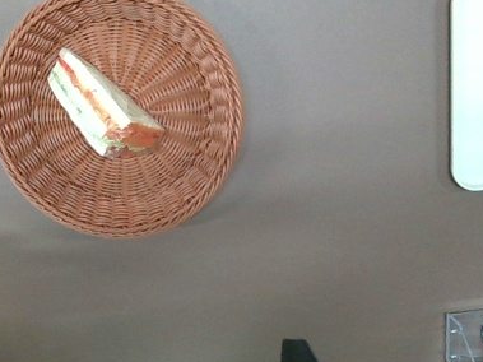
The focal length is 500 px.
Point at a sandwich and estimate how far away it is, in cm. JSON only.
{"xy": [105, 106], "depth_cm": 50.9}
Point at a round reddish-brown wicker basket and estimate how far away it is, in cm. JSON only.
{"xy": [21, 163], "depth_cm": 59.9}
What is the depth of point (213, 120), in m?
0.594
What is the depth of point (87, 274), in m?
0.682
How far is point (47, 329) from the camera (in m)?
0.707
